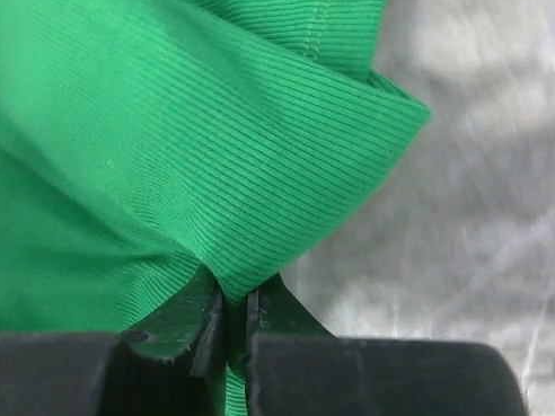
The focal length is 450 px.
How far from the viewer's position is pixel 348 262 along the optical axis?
0.152m

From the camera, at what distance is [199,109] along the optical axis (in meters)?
0.110

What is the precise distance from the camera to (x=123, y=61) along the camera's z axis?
0.118 metres

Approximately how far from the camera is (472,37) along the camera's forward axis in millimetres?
121

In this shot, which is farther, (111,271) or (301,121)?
(111,271)

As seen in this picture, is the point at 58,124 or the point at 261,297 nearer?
the point at 261,297

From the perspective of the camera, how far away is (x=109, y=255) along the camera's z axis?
145mm

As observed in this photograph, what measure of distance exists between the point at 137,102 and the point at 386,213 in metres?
0.082

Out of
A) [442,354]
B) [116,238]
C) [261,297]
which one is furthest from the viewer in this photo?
[116,238]

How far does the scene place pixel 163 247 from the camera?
13.9 centimetres

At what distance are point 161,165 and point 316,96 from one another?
0.144ft

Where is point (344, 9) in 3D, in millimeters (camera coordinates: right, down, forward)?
(17, -51, 113)

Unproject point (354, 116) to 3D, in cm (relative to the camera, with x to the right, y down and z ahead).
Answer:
(1.9, -2.2, 10.9)

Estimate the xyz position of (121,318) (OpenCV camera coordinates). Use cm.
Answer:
(-5.4, 3.8, 15.0)

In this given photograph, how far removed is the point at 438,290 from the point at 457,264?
1.1 centimetres

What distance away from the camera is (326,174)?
0.111 meters

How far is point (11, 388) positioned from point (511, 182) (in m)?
0.131

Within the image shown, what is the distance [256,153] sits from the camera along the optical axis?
0.108 meters

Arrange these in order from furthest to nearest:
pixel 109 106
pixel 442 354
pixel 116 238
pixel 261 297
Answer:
1. pixel 116 238
2. pixel 109 106
3. pixel 261 297
4. pixel 442 354

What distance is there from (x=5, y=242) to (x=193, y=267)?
0.233 feet

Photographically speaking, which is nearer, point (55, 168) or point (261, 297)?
point (261, 297)

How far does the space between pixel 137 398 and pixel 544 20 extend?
128 mm

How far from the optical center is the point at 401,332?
0.153m
